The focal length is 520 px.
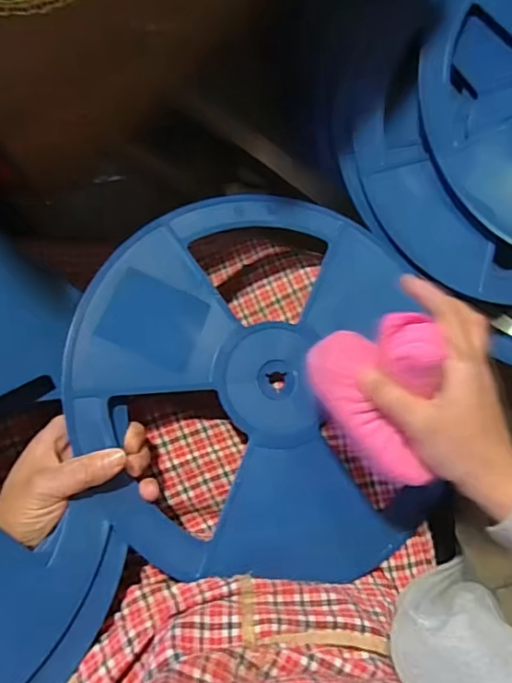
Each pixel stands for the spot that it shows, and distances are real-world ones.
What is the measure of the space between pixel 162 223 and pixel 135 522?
232 millimetres

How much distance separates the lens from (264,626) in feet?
1.031

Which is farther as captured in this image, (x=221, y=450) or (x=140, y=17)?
(x=140, y=17)

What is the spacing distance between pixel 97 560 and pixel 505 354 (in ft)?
1.403

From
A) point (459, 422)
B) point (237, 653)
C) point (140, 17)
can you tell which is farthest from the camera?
point (140, 17)

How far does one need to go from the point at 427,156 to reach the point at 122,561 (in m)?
0.423

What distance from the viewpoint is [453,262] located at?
1.586ft

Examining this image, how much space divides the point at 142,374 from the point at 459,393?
8.91 inches

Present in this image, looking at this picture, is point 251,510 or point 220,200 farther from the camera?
point 220,200

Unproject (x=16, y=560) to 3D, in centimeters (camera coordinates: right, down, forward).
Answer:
(-15.1, 13.7, 32.5)

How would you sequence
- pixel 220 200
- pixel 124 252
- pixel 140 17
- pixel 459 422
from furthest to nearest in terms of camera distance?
pixel 140 17 > pixel 220 200 > pixel 124 252 > pixel 459 422

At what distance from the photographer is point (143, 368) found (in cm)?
39.4

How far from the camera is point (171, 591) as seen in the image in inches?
13.99

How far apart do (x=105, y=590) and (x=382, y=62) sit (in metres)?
0.491

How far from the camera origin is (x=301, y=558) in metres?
0.390

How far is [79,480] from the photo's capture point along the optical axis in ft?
1.114

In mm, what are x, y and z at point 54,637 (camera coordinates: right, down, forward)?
(-126, 186, 324)

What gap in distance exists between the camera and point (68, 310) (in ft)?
1.272

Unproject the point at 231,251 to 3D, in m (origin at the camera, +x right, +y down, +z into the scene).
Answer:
(-0.025, -0.093, 0.535)

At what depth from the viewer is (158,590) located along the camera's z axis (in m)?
0.360

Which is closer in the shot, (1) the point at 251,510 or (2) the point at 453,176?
(1) the point at 251,510

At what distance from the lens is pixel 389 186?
47.2 cm

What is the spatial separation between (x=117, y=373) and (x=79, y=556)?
127 millimetres
